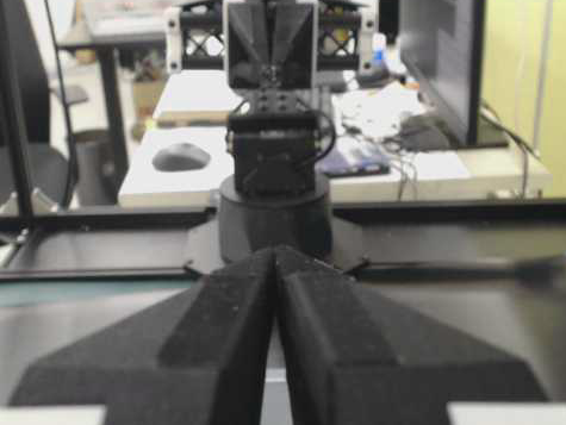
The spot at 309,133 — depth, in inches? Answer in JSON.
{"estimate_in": 28.3}
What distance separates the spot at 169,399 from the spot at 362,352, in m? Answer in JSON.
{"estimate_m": 0.024}
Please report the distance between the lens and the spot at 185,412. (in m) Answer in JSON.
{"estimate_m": 0.077}
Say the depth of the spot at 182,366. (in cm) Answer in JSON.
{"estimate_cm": 8.4}
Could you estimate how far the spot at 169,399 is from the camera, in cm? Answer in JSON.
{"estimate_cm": 7.8}
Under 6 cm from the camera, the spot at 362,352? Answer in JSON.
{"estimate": false}
